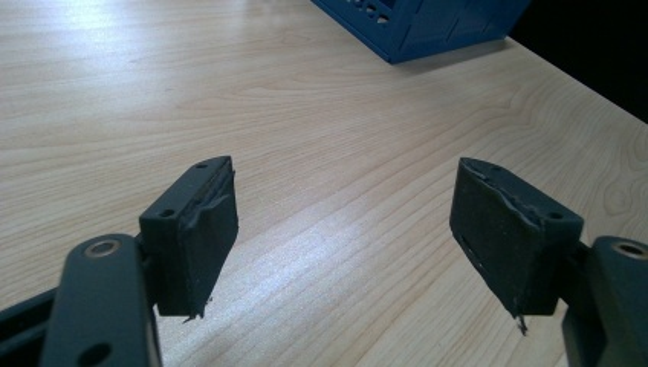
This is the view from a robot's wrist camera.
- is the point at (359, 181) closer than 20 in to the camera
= Yes
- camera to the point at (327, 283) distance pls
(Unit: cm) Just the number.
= 16.2
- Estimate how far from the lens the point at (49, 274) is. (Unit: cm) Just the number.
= 13.4
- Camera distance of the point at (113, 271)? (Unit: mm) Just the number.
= 64
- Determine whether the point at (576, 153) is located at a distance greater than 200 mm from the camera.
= Yes
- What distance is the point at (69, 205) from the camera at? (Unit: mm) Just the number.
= 153
